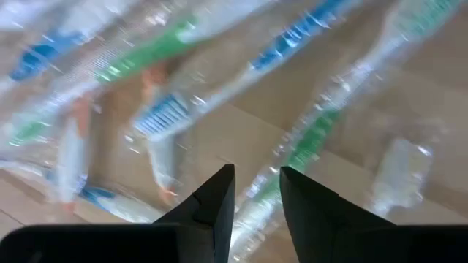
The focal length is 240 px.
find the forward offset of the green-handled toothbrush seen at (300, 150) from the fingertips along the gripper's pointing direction approximately 10 mm
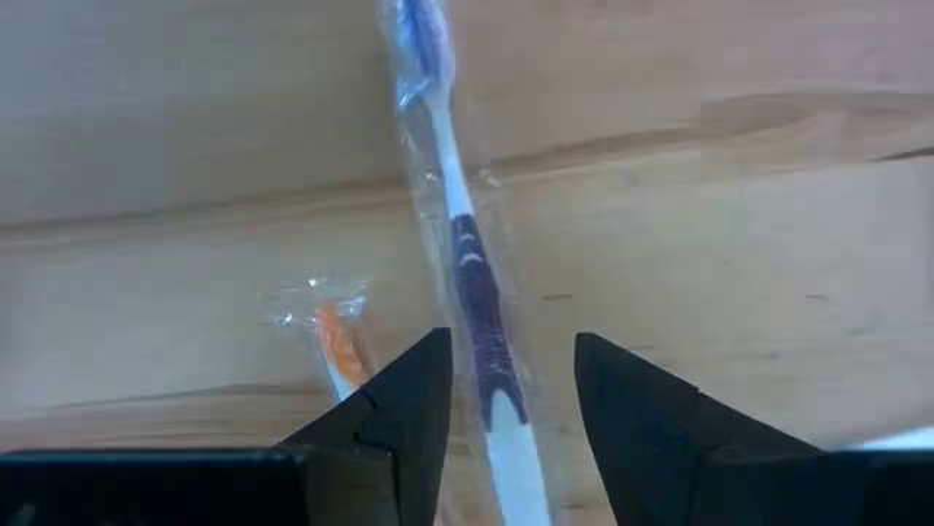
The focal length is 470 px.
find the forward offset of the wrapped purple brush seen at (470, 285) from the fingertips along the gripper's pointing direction approximately 31 mm
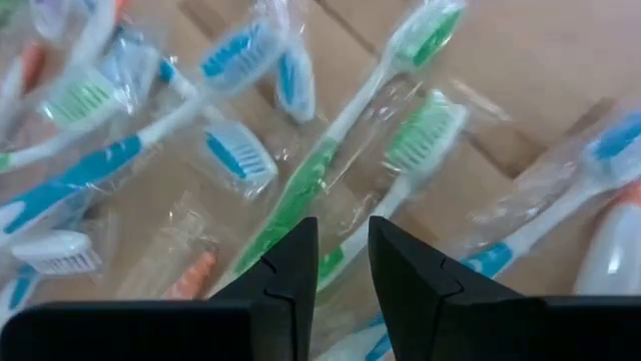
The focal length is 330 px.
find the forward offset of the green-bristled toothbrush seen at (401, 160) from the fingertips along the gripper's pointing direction approximately 16 mm
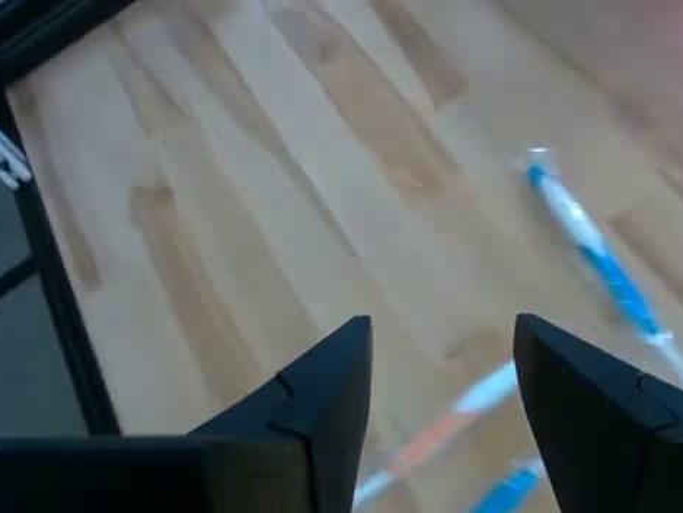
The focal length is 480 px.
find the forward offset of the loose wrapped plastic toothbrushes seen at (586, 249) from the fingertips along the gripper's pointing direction approximately 157 mm
